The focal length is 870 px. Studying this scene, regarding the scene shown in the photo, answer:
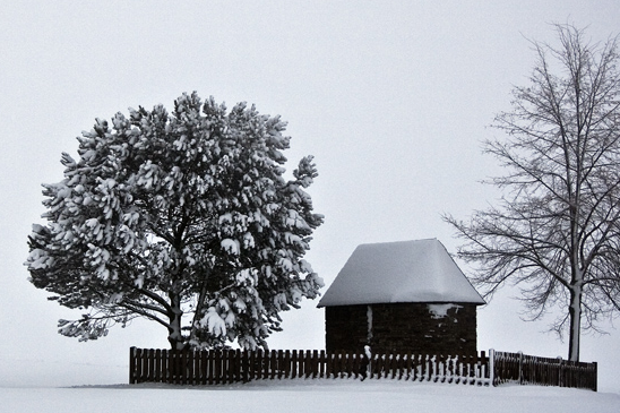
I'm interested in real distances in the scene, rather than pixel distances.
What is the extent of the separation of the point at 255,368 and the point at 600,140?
16.2 meters

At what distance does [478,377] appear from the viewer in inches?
1131

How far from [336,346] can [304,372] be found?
508 cm

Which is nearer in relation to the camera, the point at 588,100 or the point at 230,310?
the point at 230,310

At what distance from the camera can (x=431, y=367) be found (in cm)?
2933

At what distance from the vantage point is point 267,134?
1281 inches

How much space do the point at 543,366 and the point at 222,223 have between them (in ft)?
40.5

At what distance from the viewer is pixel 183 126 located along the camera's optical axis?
31.5 meters

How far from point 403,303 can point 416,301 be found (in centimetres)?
59

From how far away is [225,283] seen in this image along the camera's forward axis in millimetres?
32483

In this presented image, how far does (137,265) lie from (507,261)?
14.6 meters

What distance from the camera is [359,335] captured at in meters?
34.8

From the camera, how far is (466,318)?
33.8 meters

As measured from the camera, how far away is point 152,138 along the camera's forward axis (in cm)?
3150

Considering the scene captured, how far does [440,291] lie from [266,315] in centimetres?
657

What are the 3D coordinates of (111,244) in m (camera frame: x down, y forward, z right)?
(1.38, 30.49, -7.04)

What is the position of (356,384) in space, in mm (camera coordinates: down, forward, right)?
(5722, 28649, 1478)

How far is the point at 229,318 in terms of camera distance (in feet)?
98.8

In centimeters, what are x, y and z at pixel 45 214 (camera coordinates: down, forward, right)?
(31, 3158, -978)

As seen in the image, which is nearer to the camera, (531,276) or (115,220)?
(115,220)
